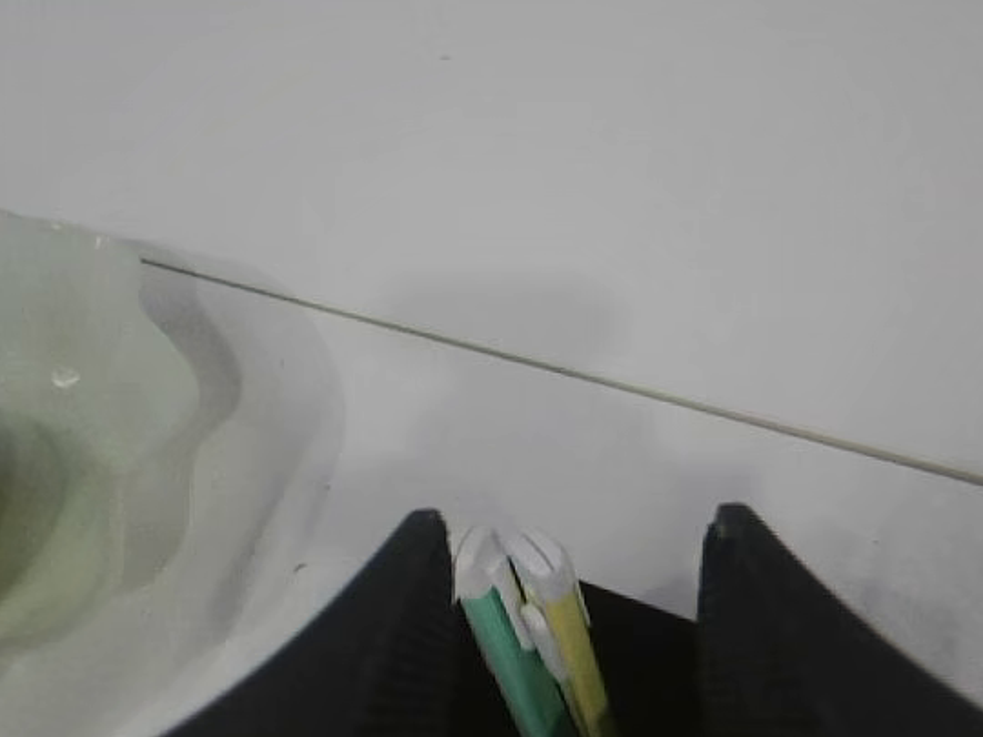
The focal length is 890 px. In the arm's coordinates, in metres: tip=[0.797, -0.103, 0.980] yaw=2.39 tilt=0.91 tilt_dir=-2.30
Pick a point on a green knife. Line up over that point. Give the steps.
Green knife: pixel (514, 672)
Where the gripper would land: (575, 654)
Offset right in the image ≈ -0.015 m
Offset up in the image ≈ -0.003 m
Image right, in the arm's axes = (cos(yaw), sin(yaw)) = (cos(2.39), sin(2.39)) = (-0.731, 0.683)
Image up, in the arm's axes = (-sin(yaw), cos(yaw)) = (-0.683, -0.731)
Move = offset right · image right + offset up · image up = -0.015 · (-0.731, 0.683) + (-0.003) · (-0.683, -0.731) = (0.013, -0.008) m
New position = tip + move = (0.797, -0.103) + (0.013, -0.008) = (0.810, -0.111) m
Distance to move = √(0.013² + (-0.008)²) = 0.015 m
Lined up before the move (within 0.02 m)? 0.015 < 0.02, so yes
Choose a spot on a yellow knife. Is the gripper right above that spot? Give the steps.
Yellow knife: pixel (579, 672)
Where the gripper would land: (575, 654)
Offset right in the image ≈ 0.001 m
Offset up in the image ≈ -0.003 m
Image right, in the arm's axes = (cos(yaw), sin(yaw)) = (cos(2.39), sin(2.39)) = (-0.731, 0.683)
Image up, in the arm's axes = (-sin(yaw), cos(yaw)) = (-0.683, -0.731)
Move = offset right · image right + offset up · image up = 0.001 · (-0.731, 0.683) + (-0.003) · (-0.683, -0.731) = (0.001, 0.003) m
New position = tip + move = (0.797, -0.103) + (0.001, 0.003) = (0.798, -0.100) m
Distance to move = √(0.001² + 0.003²) = 0.003 m
Lined up (within 0.02 m)? 0.003 < 0.02, so yes
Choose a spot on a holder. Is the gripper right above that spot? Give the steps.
Holder: pixel (656, 688)
Where the gripper would land: (575, 654)
Offset right in the image ≈ 0.019 m
Offset up in the image ≈ -0.007 m
Image right, in the arm's axes = (cos(yaw), sin(yaw)) = (cos(2.39), sin(2.39)) = (-0.731, 0.683)
Image up, in the arm's axes = (-sin(yaw), cos(yaw)) = (-0.683, -0.731)
Move = offset right · image right + offset up · image up = 0.019 · (-0.731, 0.683) + (-0.007) · (-0.683, -0.731) = (-0.009, 0.018) m
New position = tip + move = (0.797, -0.103) + (-0.009, 0.018) = (0.788, -0.085) m
Distance to move = √((-0.009)² + 0.018²) = 0.02012 m
Lined up (within 0.02 m)? 0.02012 ≥ 0.02, so no
